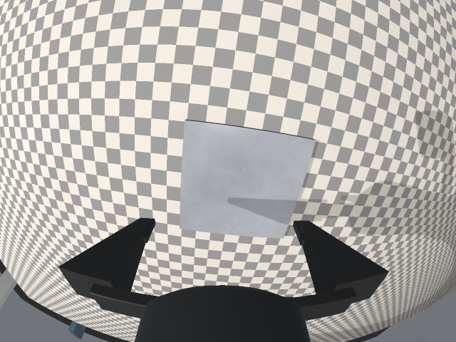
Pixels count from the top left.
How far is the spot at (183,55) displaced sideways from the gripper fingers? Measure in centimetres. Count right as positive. -2.8
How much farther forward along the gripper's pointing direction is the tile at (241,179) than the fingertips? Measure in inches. 1.8
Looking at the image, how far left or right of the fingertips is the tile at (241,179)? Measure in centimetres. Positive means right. 1.3
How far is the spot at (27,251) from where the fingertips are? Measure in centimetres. 39.1
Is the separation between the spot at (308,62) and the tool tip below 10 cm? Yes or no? No
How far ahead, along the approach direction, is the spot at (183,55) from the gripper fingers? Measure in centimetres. 4.7
